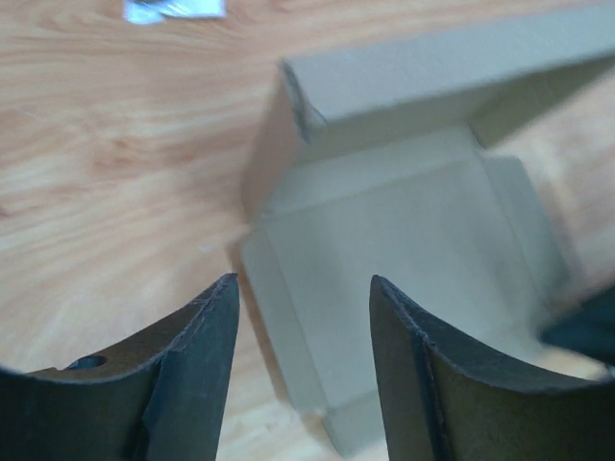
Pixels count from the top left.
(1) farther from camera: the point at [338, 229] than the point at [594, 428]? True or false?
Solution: True
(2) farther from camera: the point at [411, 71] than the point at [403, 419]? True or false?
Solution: True
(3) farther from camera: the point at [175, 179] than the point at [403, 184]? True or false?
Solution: False
